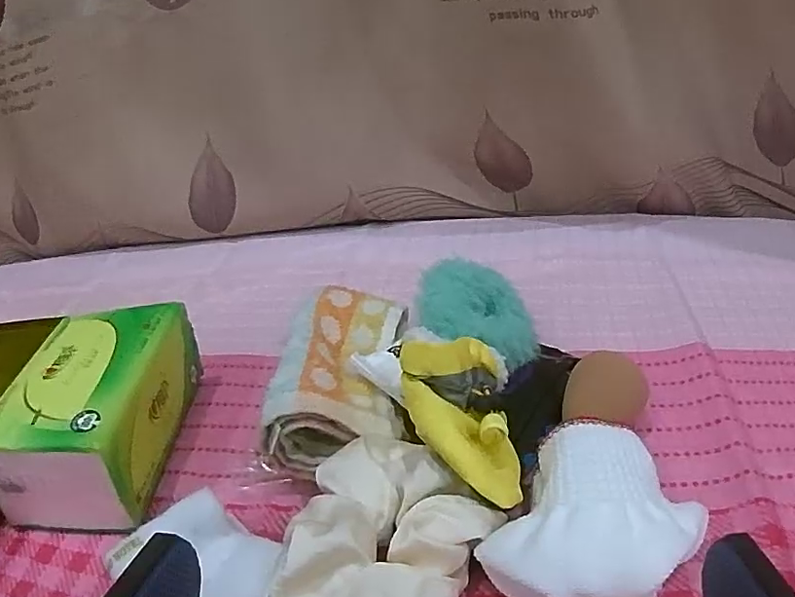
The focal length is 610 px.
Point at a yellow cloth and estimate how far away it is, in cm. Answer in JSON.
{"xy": [474, 444], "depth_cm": 23.3}
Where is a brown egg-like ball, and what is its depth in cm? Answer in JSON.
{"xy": [609, 387], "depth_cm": 28.4}
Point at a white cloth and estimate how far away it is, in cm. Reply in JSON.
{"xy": [598, 541], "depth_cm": 19.7}
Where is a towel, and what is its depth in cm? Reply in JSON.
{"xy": [317, 404], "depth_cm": 24.7}
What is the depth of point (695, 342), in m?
0.348
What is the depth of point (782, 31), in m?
0.389
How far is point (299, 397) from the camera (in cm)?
24.7
